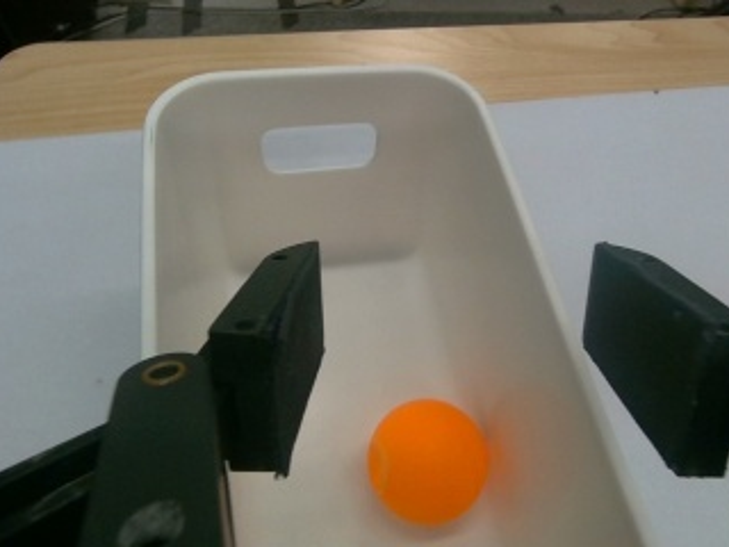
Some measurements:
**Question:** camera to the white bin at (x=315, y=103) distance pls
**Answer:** The white bin at (x=315, y=103) sits about 0.163 m away.

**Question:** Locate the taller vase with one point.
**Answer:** I can't find the taller vase in this picture.

